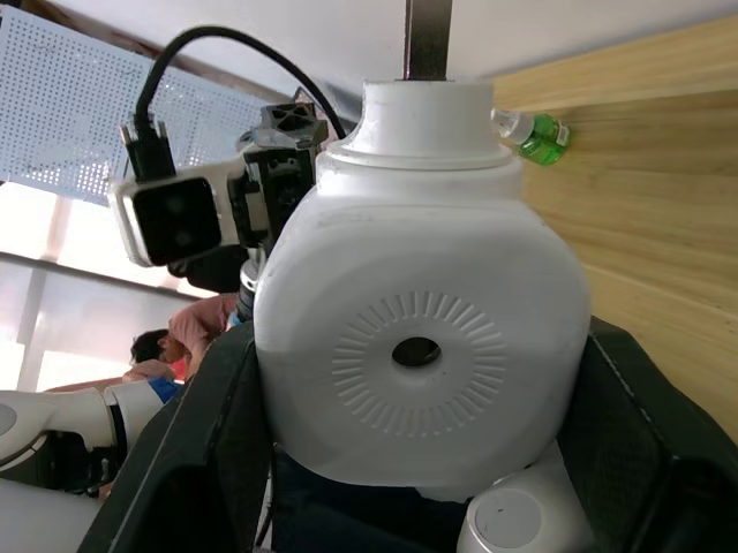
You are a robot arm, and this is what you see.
1. the depth at pixel [659, 236]? Measure in inches. Roughly is fine. Answer in JSON.
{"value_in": 12}
2. the depth at pixel [457, 259]? Measure in inches. Roughly is fine. Answer in JSON.
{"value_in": 3}
3. the depth at pixel [439, 25]? Measure in inches. Roughly is fine. Answer in JSON.
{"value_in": 3}
4. the depth at pixel [300, 454]? Measure in inches. Roughly is fine. Answer in JSON.
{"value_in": 3}
